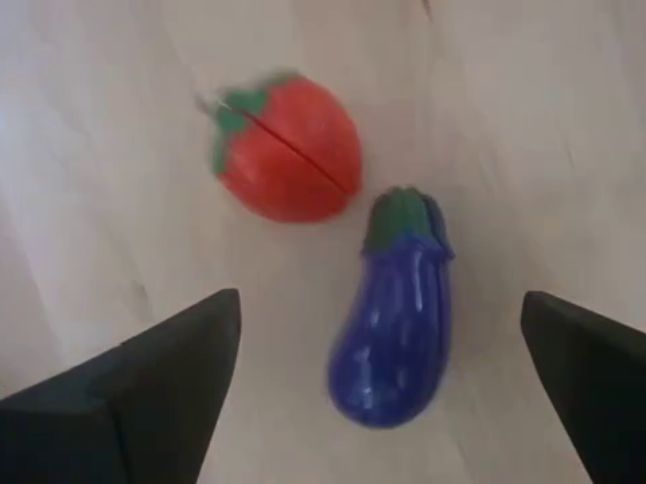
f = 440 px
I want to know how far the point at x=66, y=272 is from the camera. The estimated depth of the point at x=66, y=272 from the camera is 18.1 cm.
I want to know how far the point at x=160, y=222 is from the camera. The estimated depth of the point at x=160, y=222 from the camera is 16.9 cm.
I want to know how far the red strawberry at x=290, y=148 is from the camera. The estimated depth of the red strawberry at x=290, y=148 from the camera is 11.6 cm.
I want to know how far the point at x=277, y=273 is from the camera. The estimated depth of the point at x=277, y=273 from the camera is 16.0 cm.
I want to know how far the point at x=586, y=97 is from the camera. The estimated depth of the point at x=586, y=97 from the camera is 13.1 cm.
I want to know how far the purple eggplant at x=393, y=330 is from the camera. The estimated depth of the purple eggplant at x=393, y=330 from the camera is 12.1 cm.
